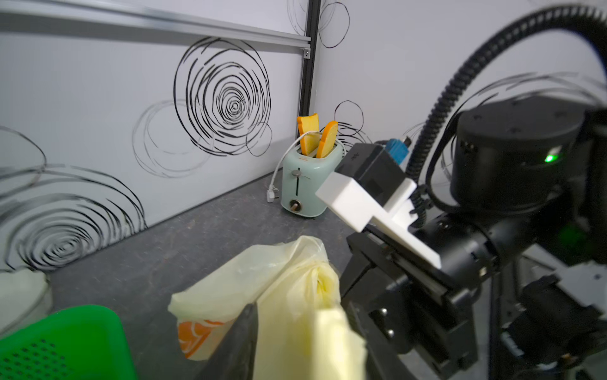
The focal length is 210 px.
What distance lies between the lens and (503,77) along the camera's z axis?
494 mm

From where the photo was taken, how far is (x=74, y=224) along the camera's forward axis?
17.92 inches

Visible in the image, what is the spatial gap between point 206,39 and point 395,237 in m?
0.62

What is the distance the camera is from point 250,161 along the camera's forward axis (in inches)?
30.77

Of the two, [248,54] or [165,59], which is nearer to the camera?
[165,59]

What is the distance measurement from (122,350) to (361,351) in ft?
1.03

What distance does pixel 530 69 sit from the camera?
465 mm

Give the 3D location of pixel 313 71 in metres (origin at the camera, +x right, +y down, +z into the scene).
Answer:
(0.047, -0.431, 0.807)

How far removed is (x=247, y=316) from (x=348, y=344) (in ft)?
0.13

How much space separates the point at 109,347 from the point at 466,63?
1.450 feet

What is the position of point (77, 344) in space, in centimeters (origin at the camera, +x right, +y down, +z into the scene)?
(-29.7, 18.9, 28.0)

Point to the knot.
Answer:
(323, 280)

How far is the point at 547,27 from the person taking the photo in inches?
4.02

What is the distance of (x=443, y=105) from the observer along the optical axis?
0.398ft

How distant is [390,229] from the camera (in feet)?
0.43

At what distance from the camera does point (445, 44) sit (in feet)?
1.78

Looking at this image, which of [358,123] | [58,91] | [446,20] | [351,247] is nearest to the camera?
[351,247]

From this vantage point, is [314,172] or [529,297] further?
[314,172]
